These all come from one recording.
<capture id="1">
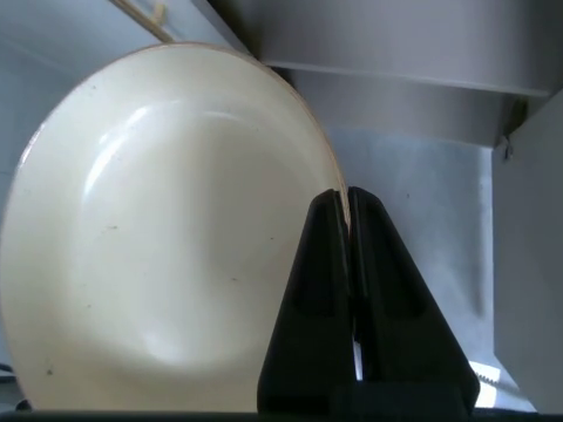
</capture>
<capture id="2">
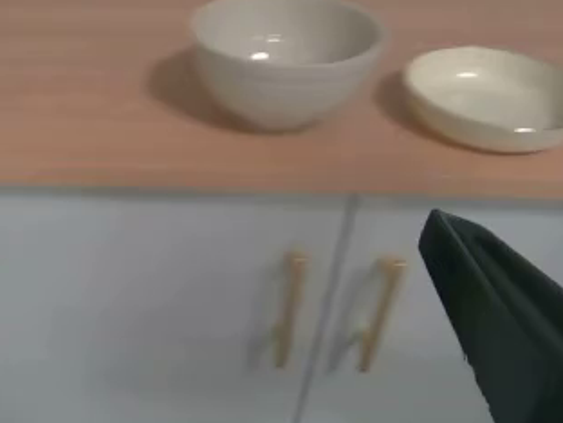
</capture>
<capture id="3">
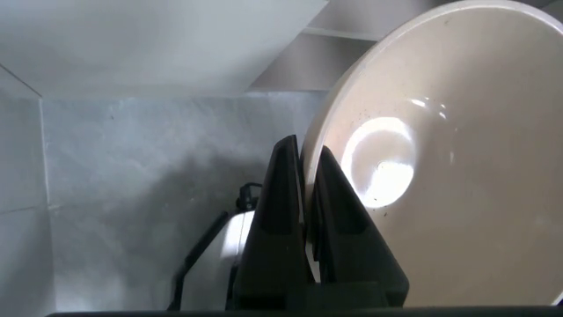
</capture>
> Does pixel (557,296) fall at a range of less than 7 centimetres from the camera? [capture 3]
No.
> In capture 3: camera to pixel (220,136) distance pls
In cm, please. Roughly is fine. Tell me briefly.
Roughly 74 centimetres from the viewpoint.
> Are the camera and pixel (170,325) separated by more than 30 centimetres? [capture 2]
Yes.
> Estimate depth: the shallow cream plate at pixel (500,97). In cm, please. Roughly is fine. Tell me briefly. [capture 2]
Roughly 53 centimetres from the viewpoint.
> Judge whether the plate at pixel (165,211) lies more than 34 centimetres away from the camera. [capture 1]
No.
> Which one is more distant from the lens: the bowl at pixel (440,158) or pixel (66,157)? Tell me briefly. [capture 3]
Pixel (66,157) is the more distant one.
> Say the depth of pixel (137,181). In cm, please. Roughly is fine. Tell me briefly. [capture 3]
About 64 centimetres from the camera.
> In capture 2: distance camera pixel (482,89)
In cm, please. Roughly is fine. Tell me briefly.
Around 53 centimetres.
